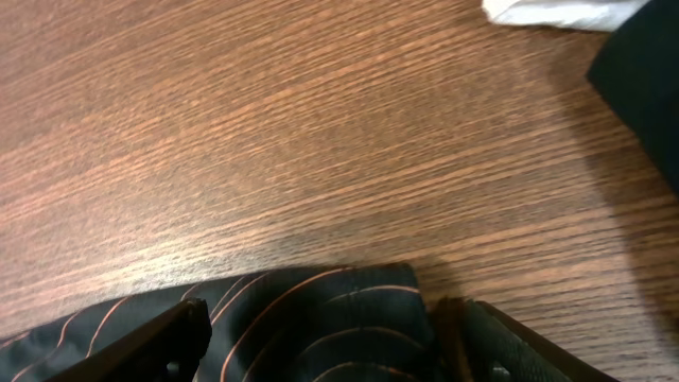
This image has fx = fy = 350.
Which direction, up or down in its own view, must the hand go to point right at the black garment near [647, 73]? up
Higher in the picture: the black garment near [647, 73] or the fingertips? the black garment near [647, 73]
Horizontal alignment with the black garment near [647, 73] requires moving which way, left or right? right
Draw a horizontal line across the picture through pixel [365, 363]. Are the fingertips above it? yes
